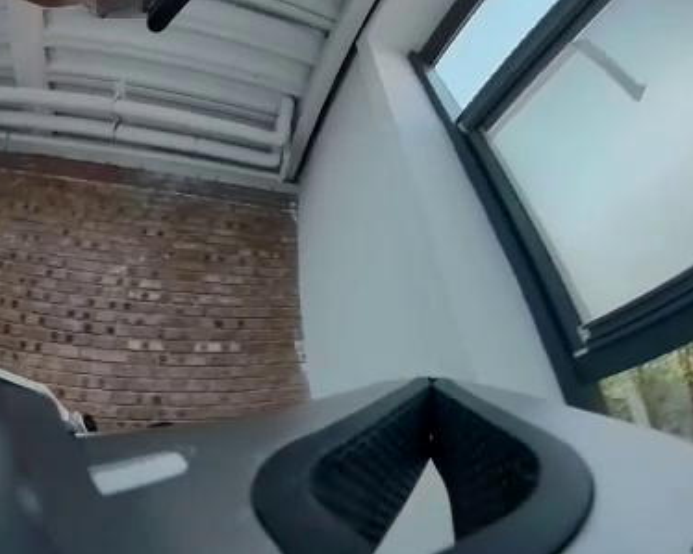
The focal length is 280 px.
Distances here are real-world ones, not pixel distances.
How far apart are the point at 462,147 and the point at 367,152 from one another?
34.0cm

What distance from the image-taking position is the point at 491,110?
685 millimetres

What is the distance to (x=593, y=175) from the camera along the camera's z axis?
1.510ft

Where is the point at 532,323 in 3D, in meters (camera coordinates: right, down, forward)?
(0.404, 0.116, 0.529)

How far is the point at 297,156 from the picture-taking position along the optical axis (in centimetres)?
178.9

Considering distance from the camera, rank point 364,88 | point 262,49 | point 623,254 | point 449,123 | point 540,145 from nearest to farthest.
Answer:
point 623,254 < point 540,145 < point 449,123 < point 364,88 < point 262,49

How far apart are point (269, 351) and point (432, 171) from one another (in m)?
1.119

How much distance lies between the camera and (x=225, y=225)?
5.254 feet

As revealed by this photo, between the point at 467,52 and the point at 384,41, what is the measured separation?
0.417m

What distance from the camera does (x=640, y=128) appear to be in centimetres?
33.7

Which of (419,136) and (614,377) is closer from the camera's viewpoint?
(614,377)

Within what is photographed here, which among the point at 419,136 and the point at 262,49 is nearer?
the point at 419,136

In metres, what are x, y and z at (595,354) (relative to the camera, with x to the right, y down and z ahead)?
(0.492, 0.182, 0.421)

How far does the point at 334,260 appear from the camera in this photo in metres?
1.133

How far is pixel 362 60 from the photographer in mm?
1028

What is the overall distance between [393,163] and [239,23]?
1329 millimetres

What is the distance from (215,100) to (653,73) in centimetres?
206.5

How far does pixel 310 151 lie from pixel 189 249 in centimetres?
91.9

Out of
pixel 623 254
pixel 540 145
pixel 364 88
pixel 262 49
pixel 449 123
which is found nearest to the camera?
pixel 623 254

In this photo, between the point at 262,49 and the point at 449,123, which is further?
the point at 262,49

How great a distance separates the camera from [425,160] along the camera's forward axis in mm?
666

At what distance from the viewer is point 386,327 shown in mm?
756

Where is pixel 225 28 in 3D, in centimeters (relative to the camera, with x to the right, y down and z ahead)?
(-74.0, -124.6, 116.9)
